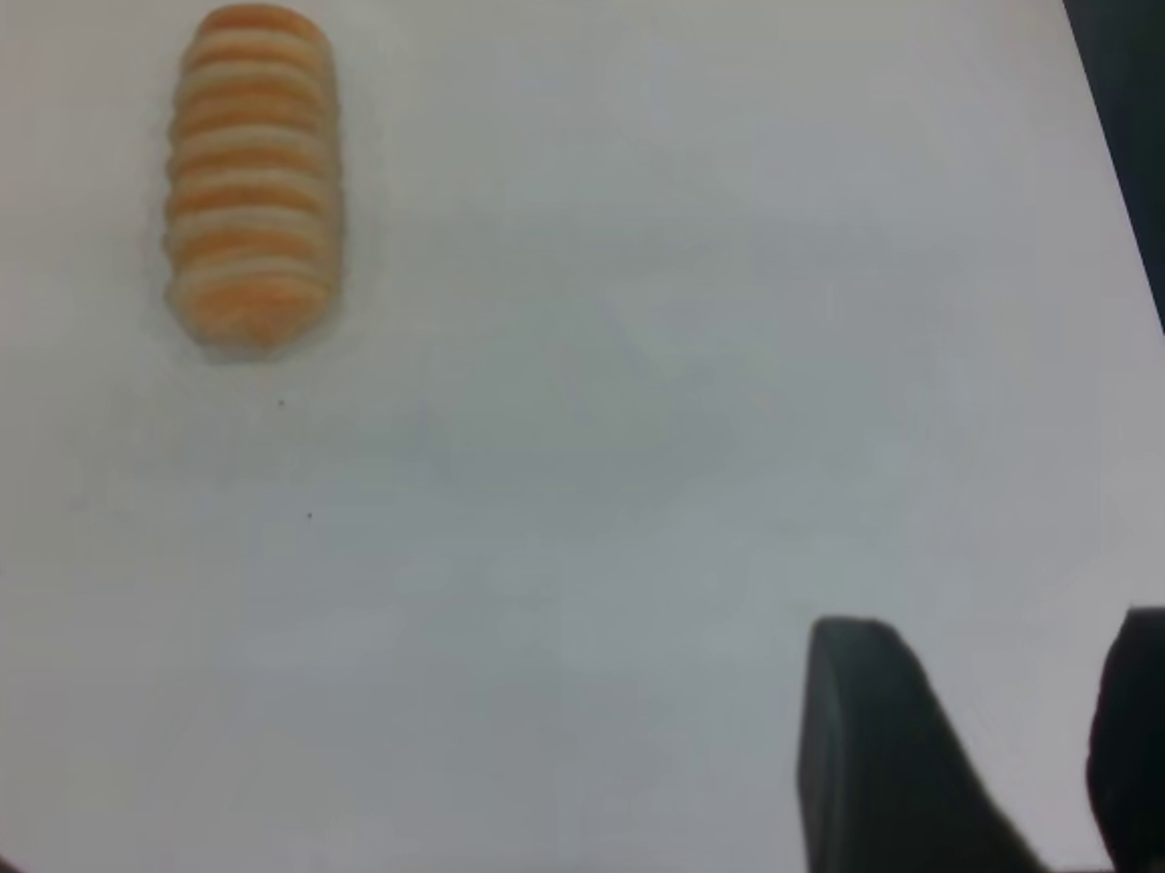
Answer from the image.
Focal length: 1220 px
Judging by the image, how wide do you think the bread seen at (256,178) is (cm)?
6.4 centimetres.

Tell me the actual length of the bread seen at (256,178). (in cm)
14.0 centimetres.

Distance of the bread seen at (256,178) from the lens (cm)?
44.2 centimetres.

